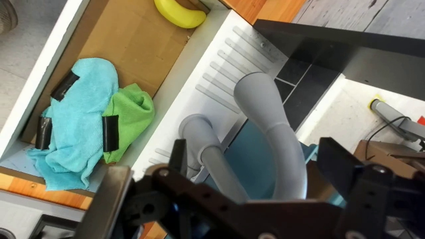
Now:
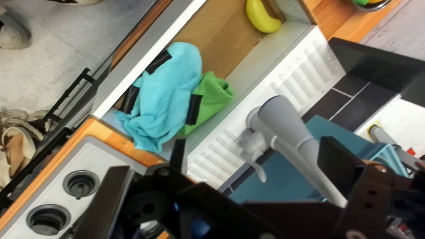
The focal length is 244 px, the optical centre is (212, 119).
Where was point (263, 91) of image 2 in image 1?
[189, 97]
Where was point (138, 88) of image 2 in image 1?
[50, 118]
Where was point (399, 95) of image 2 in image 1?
[342, 75]
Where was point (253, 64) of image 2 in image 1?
[180, 67]
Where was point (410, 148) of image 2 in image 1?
[421, 117]
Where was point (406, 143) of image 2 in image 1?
[416, 113]
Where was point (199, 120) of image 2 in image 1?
[122, 144]
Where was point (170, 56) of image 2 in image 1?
[77, 76]
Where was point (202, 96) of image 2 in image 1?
[117, 116]
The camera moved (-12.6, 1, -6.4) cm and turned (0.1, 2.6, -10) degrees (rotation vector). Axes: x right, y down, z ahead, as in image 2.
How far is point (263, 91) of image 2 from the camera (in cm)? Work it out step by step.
Match in image 1: (189, 97)
Lens distortion: small
Without the rotation = (189, 97) rotated by (-0.1, -2.6, 10) degrees = (182, 93)
Shift in x = 182 − 263 = -81 px
Pixels from centre = 182 − 212 = -30 px
Depth = (focal length × move right − pixels from centre × move ahead) / shift = (244 × (-12.6) − (-30) × (-6.4)) / (-81) = (-3074.4 − 192) / (-81) = -3266.4 / (-81) = 40.3 cm
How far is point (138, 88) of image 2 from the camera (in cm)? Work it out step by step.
Match in image 1: (50, 118)
Lens distortion: small
Without the rotation = (50, 118) rotated by (-0.1, -2.6, 10) degrees = (36, 88)
Shift in x = 36 − 138 = -102 px
Pixels from centre = 36 − 212 = -176 px
Depth = (focal length × move right − pixels from centre × move ahead) / shift = (244 × (-12.6) − (-176) × (-6.4)) / (-102) = (-3074.4 − 1126.4) / (-102) = -4200.8 / (-102) = 41.2 cm
